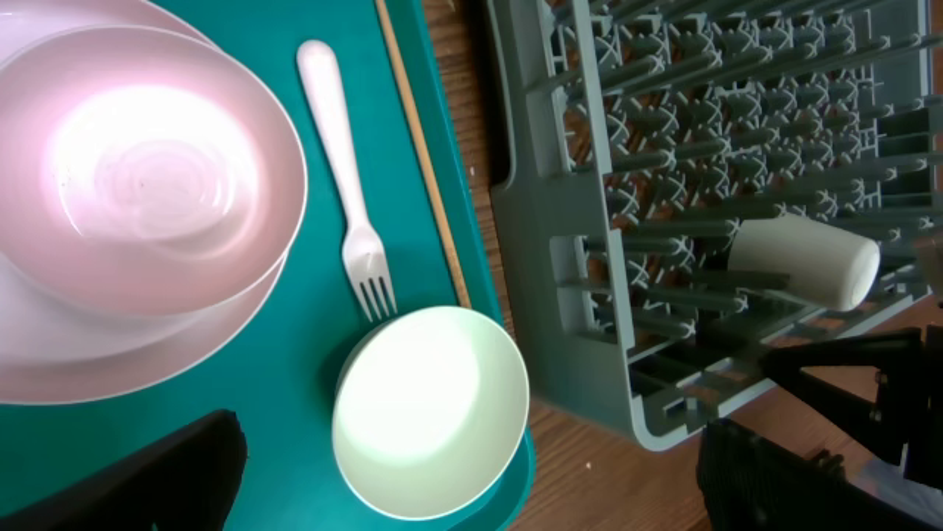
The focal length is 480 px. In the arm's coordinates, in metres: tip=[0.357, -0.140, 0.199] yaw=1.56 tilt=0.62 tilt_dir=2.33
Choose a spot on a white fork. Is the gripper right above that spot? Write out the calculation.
White fork: pixel (342, 176)
Where the gripper would land: (310, 310)
Gap right in the picture: about 0.016 m
Gap up in the picture: about 0.076 m
Picture right, in the arm's axes = (cos(yaw), sin(yaw)) = (cos(1.56), sin(1.56)) = (0.011, 1.000)
Picture up, in the arm's axes = (-sin(yaw), cos(yaw)) = (-1.000, 0.011)
Move = gap right * picture right + gap up * picture up = 0.016 * (0.011, 1.000) + 0.076 * (-1.000, 0.011) = (-0.076, 0.017) m
Target = tip + move = (0.357, -0.140) + (-0.076, 0.017) = (0.281, -0.123) m
Distance to move = sqrt((-0.076)^2 + 0.017^2) = 0.078 m
Lined up (within 0.02 m)? 0.078 >= 0.02, so no
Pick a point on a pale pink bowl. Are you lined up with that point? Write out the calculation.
Pale pink bowl: pixel (148, 162)
Where the gripper would land: (310, 310)
Gap right in the picture: about -0.078 m
Gap up in the picture: about 0.077 m
Picture right, in the arm's axes = (cos(yaw), sin(yaw)) = (cos(1.56), sin(1.56)) = (0.011, 1.000)
Picture up, in the arm's axes = (-sin(yaw), cos(yaw)) = (-1.000, 0.011)
Move = gap right * picture right + gap up * picture up = -0.078 * (0.011, 1.000) + 0.077 * (-1.000, 0.011) = (-0.078, -0.077) m
Target = tip + move = (0.357, -0.140) + (-0.078, -0.077) = (0.279, -0.217) m
Distance to move = sqrt((-0.078)^2 + (-0.077)^2) = 0.110 m
Lined up (within 0.02 m)? 0.110 >= 0.02, so no
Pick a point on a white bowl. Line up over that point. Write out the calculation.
White bowl: pixel (429, 413)
Where the gripper would land: (310, 310)
Gap right in the picture: about 0.073 m
Gap up in the picture: about -0.071 m
Picture right, in the arm's axes = (cos(yaw), sin(yaw)) = (cos(1.56), sin(1.56)) = (0.011, 1.000)
Picture up, in the arm's axes = (-sin(yaw), cos(yaw)) = (-1.000, 0.011)
Move = gap right * picture right + gap up * picture up = 0.073 * (0.011, 1.000) + (-0.071) * (-1.000, 0.011) = (0.072, 0.072) m
Target = tip + move = (0.357, -0.140) + (0.072, 0.072) = (0.429, -0.068) m
Distance to move = sqrt(0.072^2 + 0.072^2) = 0.102 m
Lined up before moving (within 0.02 m)? 0.102 >= 0.02, so no
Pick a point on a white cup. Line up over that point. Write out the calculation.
White cup: pixel (803, 258)
Where the gripper would land: (310, 310)
Gap right in the picture: about 0.344 m
Gap up in the picture: about 0.032 m
Picture right, in the arm's axes = (cos(yaw), sin(yaw)) = (cos(1.56), sin(1.56)) = (0.011, 1.000)
Picture up, in the arm's axes = (-sin(yaw), cos(yaw)) = (-1.000, 0.011)
Move = gap right * picture right + gap up * picture up = 0.344 * (0.011, 1.000) + 0.032 * (-1.000, 0.011) = (-0.028, 0.344) m
Target = tip + move = (0.357, -0.140) + (-0.028, 0.344) = (0.329, 0.204) m
Distance to move = sqrt((-0.028)^2 + 0.344^2) = 0.345 m
Lined up before moving (within 0.02 m)? 0.345 >= 0.02, so no
